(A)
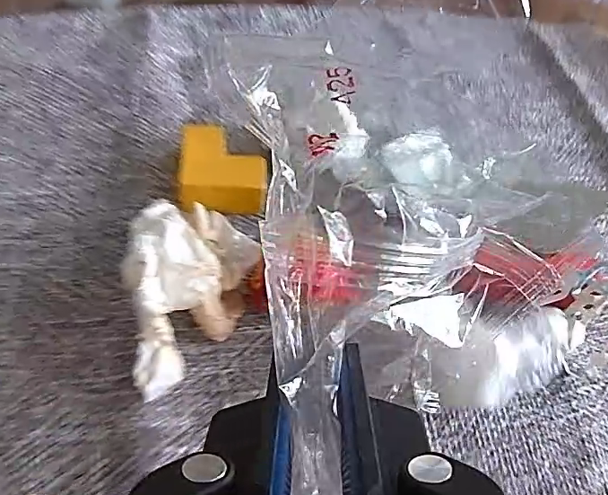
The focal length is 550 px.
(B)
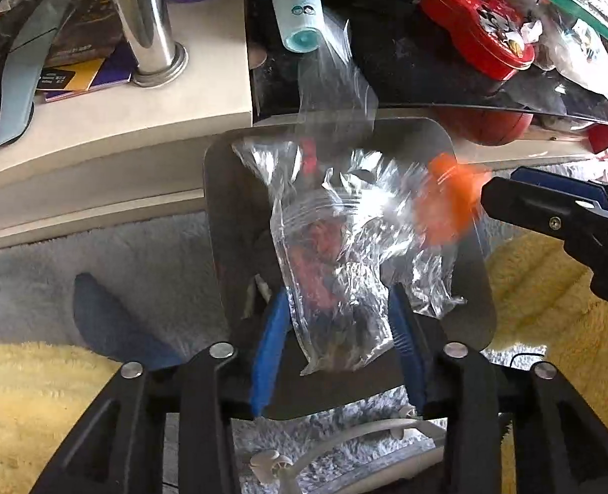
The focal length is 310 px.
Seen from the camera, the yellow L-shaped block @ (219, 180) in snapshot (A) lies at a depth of 25.1 cm.
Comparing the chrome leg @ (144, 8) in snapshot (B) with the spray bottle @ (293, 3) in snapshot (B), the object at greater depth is the spray bottle.
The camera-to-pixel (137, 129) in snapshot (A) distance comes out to 28.7 cm.
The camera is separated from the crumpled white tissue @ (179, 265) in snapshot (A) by 21.4 cm.
